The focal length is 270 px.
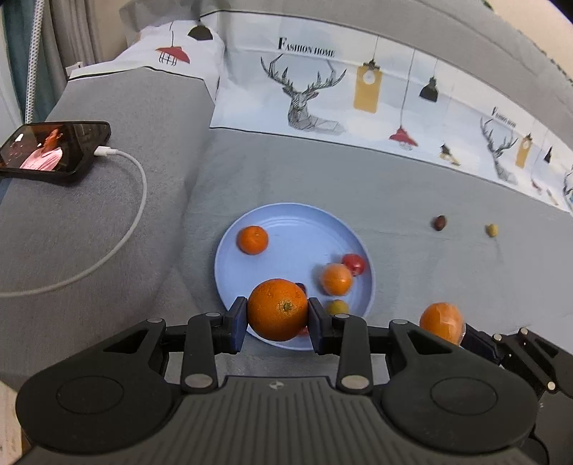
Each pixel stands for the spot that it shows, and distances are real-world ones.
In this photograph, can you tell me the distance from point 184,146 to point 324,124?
0.339 m

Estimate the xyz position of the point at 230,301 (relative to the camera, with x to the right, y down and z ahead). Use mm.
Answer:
(-54, 69, 285)

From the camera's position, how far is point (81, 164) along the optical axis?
17.4cm

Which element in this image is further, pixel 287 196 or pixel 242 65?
pixel 242 65

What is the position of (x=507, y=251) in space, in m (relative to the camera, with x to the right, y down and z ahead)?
(0.490, 0.027, 0.414)

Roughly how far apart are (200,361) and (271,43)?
58.6 cm

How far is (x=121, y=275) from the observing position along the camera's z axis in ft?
0.611

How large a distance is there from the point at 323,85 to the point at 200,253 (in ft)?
1.476

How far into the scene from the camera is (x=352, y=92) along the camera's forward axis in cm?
52.1

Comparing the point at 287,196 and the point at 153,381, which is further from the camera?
the point at 287,196

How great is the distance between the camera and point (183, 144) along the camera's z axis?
0.287 metres

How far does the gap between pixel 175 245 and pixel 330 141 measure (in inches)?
14.63

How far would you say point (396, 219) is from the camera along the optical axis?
0.412 metres

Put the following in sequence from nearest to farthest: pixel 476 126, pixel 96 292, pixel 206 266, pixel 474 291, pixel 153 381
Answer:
pixel 153 381, pixel 96 292, pixel 206 266, pixel 474 291, pixel 476 126

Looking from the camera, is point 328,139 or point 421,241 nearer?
point 421,241

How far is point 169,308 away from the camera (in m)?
0.253

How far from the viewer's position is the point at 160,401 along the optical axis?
49mm

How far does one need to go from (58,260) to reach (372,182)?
466mm

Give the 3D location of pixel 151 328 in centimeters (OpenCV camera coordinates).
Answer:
(-4.7, 3.3, 8.7)

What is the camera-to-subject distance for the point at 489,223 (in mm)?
449

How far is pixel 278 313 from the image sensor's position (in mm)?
128

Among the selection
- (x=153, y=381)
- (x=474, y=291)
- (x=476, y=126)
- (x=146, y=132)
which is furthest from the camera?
(x=476, y=126)
